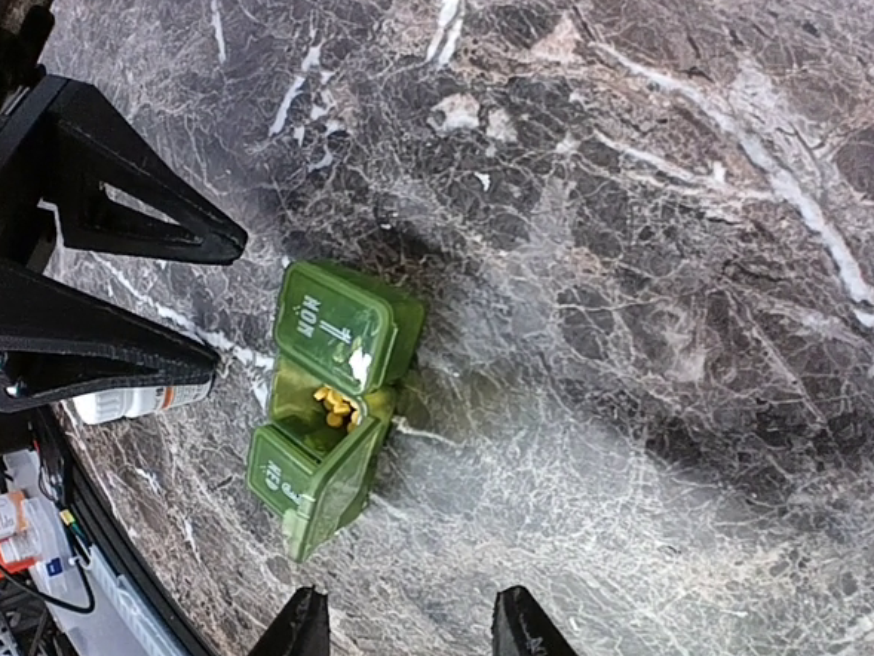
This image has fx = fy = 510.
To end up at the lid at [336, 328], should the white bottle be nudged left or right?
right
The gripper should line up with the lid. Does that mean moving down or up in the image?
up
